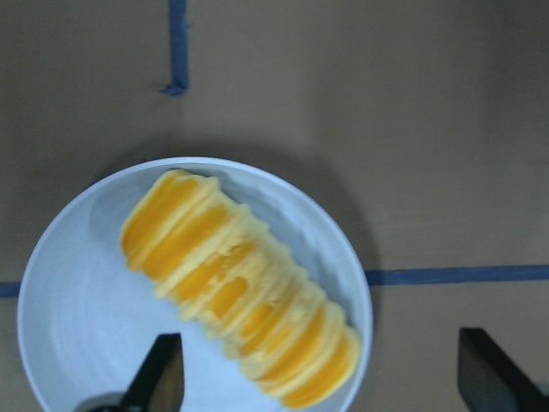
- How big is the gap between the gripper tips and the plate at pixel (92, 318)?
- Roughly 173 mm.
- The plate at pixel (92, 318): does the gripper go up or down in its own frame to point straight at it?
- Down.
